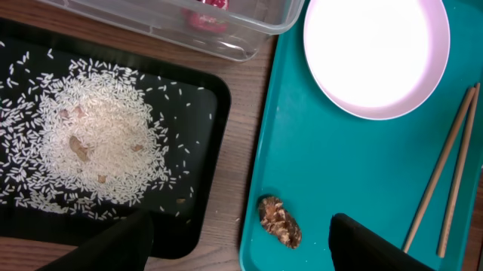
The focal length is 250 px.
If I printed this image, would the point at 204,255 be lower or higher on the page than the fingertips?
Lower.
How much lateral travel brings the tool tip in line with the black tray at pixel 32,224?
Left by 21.1cm.
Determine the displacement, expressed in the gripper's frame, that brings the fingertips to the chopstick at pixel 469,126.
Right by 30.5cm / down by 6.0cm / forward by 22.9cm.
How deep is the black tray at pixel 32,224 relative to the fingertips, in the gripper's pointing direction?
10.9cm.
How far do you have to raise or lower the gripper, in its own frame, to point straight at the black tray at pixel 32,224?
Down by 11.6cm.
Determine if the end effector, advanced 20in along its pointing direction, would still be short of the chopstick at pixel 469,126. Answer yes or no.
No.
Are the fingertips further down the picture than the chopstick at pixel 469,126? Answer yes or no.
Yes.
